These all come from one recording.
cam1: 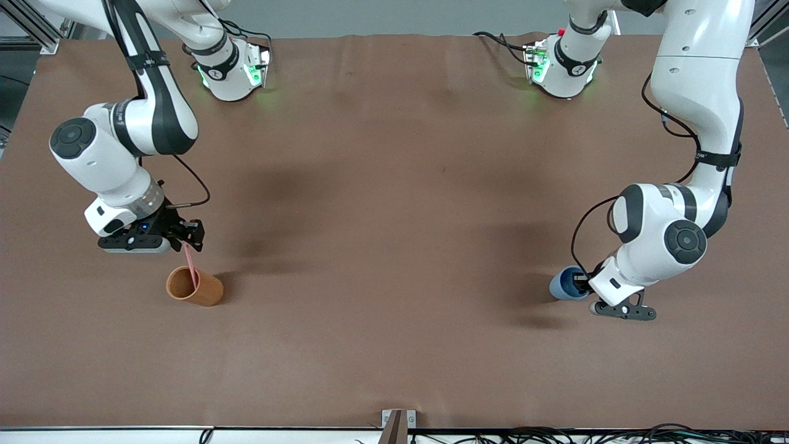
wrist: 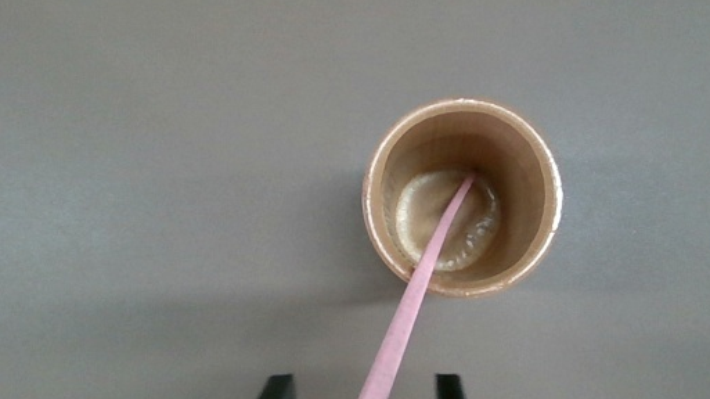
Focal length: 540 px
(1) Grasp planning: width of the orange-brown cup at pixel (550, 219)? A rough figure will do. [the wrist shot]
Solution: about 7 centimetres
